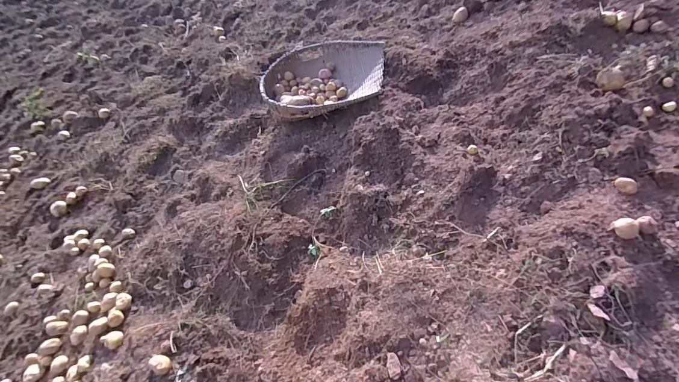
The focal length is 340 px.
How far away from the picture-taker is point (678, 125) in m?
1.038

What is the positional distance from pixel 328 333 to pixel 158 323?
68.8 centimetres

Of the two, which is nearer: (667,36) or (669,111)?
(669,111)

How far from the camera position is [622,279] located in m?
0.787

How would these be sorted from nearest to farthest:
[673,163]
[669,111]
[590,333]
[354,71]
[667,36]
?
[590,333] < [673,163] < [669,111] < [667,36] < [354,71]

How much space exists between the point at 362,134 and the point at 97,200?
1.667 metres

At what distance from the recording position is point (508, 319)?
831 mm

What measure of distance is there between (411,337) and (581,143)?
770 mm

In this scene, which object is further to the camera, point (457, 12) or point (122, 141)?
point (122, 141)

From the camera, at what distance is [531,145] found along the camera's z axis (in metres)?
1.095

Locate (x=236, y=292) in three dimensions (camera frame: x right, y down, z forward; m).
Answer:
(-0.375, 0.371, 1.240)

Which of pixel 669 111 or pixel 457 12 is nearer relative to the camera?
pixel 669 111

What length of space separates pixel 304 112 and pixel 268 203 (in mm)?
460

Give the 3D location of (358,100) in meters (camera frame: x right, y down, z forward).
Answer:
(0.083, -0.397, 1.486)

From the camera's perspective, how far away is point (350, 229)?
1.233m

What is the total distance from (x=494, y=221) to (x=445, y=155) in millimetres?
290

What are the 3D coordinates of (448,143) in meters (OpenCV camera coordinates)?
(0.389, -0.168, 1.208)

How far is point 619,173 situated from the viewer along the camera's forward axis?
97.3 centimetres

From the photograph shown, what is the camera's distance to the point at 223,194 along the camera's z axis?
1.537 metres

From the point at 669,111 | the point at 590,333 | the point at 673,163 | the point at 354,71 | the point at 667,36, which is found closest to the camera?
the point at 590,333

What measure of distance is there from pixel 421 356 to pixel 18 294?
6.384 feet

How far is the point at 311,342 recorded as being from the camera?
1.085 meters

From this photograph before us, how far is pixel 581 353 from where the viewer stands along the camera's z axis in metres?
0.743
